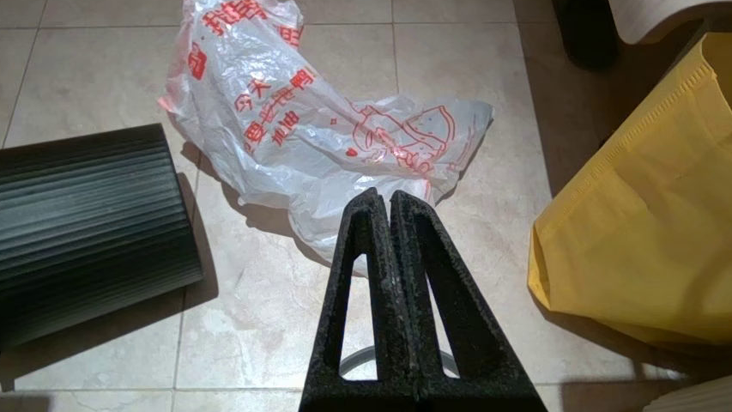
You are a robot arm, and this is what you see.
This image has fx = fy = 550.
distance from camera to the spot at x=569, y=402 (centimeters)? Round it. 67 centimeters.
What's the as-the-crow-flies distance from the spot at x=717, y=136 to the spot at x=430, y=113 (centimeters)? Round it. 38 centimeters.
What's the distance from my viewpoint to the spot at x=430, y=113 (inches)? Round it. 31 inches.
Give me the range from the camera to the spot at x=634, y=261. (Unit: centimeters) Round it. 59 centimeters.
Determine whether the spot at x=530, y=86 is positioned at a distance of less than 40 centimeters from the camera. Nope.
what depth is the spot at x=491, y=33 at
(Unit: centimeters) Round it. 91 centimeters.
